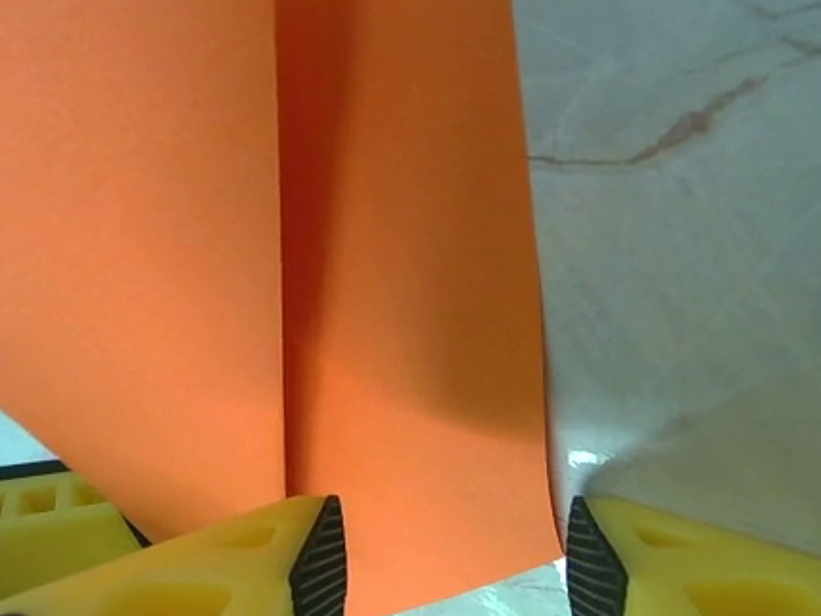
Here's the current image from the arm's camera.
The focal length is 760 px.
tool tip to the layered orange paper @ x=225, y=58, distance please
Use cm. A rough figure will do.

6 centimetres

